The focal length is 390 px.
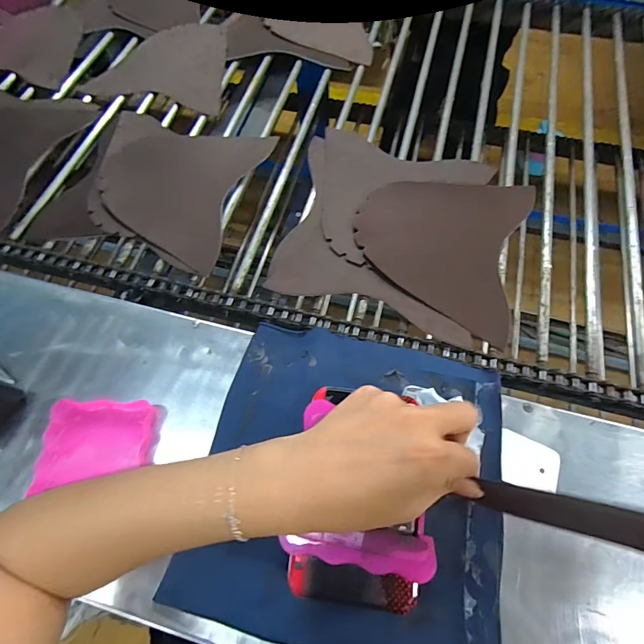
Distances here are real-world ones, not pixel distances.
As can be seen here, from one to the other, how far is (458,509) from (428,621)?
0.099 m

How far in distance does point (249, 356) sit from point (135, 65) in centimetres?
65.8

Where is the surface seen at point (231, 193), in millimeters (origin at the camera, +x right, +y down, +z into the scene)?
(-137, -194, 588)

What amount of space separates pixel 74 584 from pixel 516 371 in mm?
465

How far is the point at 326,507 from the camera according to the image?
0.207 meters

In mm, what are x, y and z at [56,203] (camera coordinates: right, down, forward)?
(-402, -179, 591)

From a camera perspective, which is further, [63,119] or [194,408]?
[63,119]

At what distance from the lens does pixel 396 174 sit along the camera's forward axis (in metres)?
0.584

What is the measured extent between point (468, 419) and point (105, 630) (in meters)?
1.222

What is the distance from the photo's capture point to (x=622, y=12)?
0.780 meters

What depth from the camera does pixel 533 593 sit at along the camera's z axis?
0.363 m

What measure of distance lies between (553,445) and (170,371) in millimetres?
433

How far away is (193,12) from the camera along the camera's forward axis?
78.1cm

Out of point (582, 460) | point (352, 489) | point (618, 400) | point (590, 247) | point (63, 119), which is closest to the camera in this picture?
point (352, 489)

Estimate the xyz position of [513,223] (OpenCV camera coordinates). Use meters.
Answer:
(0.269, -0.139, 0.549)

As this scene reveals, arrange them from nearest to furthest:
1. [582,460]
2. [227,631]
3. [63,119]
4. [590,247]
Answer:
[227,631] → [582,460] → [590,247] → [63,119]

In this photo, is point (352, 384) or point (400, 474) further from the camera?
point (352, 384)

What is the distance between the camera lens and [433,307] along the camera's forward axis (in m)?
0.504

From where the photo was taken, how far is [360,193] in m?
0.577

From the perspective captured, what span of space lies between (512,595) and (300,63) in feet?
2.775

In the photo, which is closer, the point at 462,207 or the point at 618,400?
the point at 618,400

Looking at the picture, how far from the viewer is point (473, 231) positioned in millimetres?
541

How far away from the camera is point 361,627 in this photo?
0.340 meters
